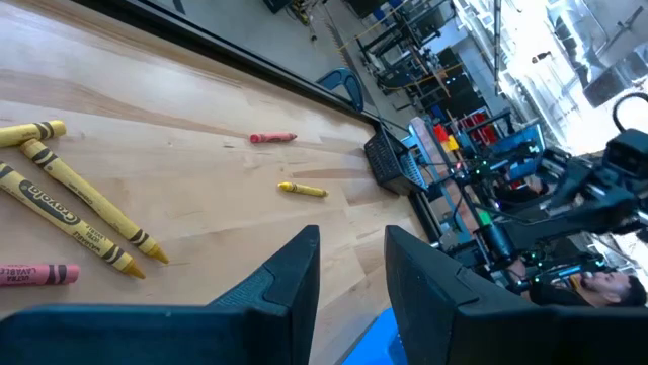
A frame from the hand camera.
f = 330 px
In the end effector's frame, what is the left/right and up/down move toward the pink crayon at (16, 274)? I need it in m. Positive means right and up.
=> (-0.140, -0.026)
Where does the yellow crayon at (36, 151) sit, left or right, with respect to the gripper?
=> left
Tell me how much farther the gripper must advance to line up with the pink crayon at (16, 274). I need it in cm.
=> 1.8
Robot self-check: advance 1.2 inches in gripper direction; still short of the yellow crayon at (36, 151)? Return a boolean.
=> true
